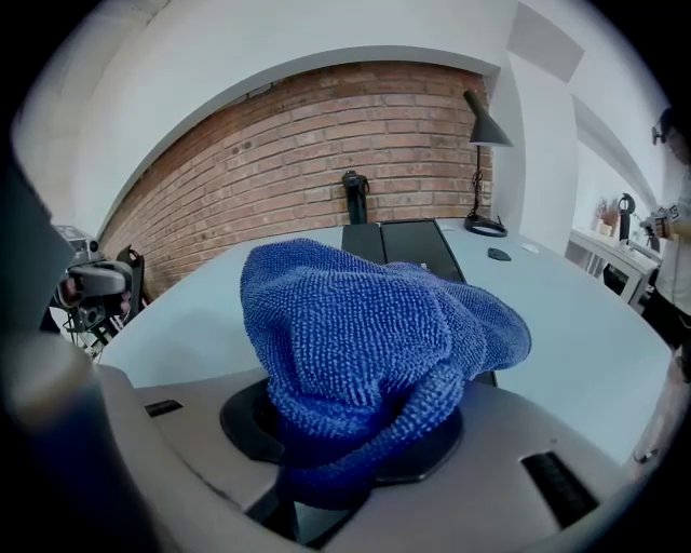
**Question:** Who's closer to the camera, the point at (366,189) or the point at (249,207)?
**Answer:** It looks like the point at (366,189) is nearer.

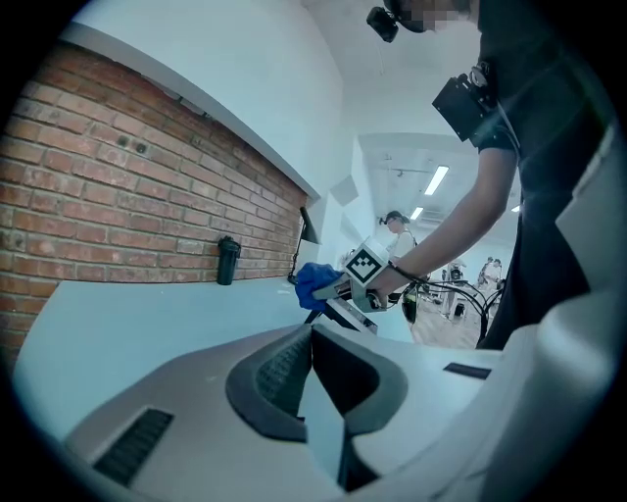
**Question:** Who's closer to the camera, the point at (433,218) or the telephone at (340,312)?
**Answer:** It looks like the telephone at (340,312) is nearer.

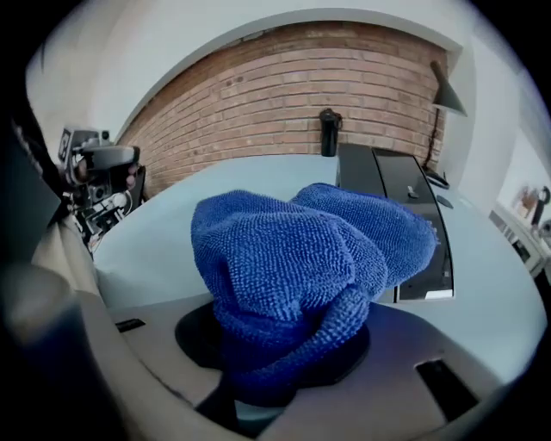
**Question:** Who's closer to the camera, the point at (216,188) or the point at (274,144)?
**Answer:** It looks like the point at (216,188) is nearer.

